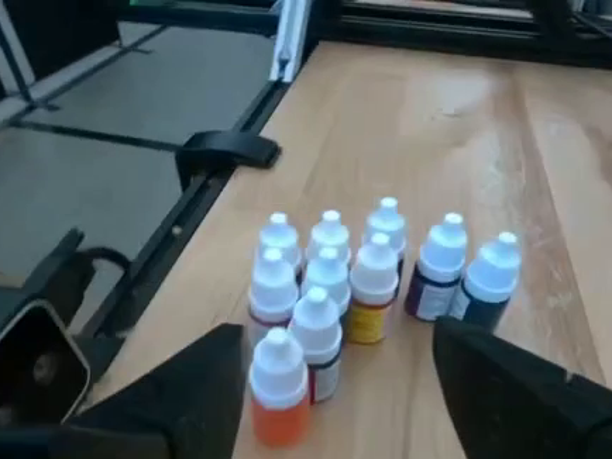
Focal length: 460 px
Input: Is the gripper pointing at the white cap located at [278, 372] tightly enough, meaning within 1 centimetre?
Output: No
